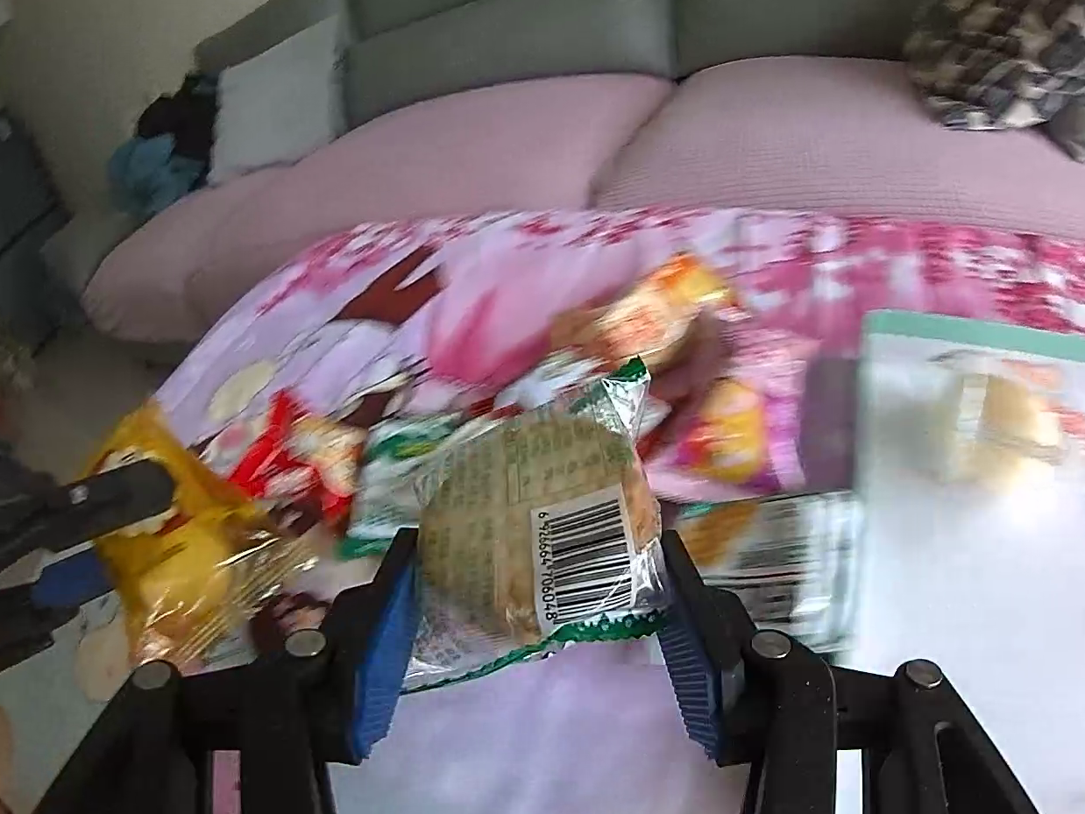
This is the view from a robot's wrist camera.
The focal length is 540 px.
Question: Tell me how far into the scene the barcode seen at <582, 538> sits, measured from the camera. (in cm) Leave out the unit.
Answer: 10.0

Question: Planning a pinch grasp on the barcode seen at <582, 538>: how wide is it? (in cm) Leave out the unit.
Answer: 1.9

